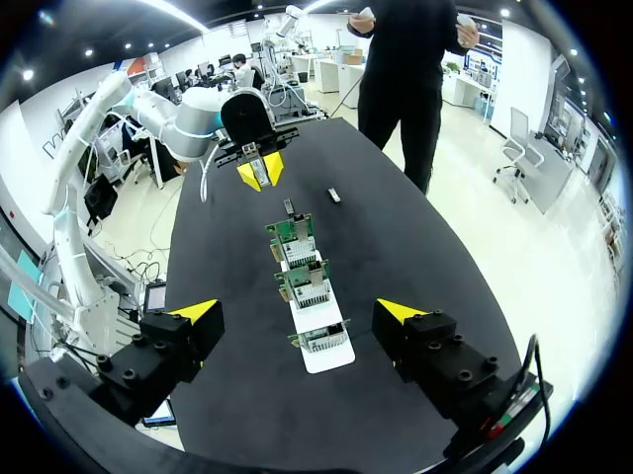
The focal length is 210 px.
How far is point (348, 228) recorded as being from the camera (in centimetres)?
44.1

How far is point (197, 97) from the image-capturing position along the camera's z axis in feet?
1.03

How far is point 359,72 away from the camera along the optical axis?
90.05 inches

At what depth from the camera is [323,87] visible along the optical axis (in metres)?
3.29

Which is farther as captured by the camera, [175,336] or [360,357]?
[360,357]

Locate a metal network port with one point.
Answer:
[321,340]

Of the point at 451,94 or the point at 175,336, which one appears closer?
the point at 175,336

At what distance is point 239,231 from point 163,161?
2.29 meters

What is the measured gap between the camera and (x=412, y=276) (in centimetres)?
35.0

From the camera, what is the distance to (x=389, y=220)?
43.7 centimetres

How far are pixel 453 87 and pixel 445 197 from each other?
10.932 feet

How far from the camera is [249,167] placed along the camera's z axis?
0.24 m

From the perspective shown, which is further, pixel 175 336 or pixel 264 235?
pixel 264 235

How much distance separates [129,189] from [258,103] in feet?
11.08

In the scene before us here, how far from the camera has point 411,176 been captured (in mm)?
1060

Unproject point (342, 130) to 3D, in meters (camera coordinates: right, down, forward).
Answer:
(0.142, -0.374, 0.713)

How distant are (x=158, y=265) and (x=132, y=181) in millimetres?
2202

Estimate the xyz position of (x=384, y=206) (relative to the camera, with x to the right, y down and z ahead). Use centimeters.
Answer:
(18.6, -5.5, 46.4)
